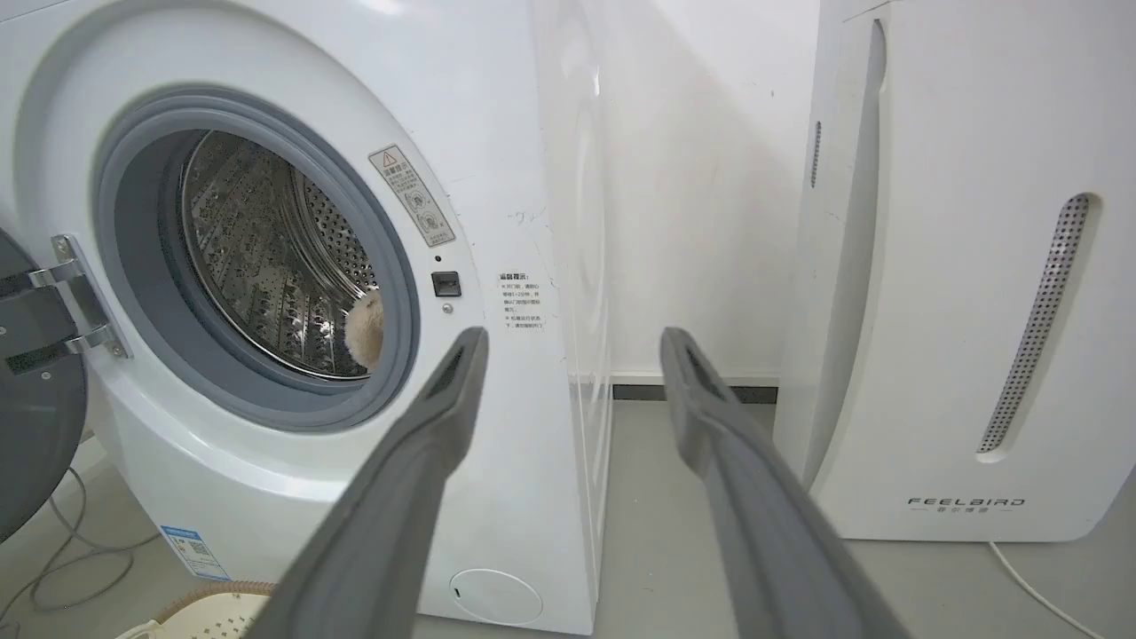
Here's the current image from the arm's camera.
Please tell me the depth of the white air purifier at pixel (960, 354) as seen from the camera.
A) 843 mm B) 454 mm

B

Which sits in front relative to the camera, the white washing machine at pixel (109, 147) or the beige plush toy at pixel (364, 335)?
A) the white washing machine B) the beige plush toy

A

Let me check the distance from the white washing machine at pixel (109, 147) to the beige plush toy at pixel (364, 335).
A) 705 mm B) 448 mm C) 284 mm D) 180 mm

C

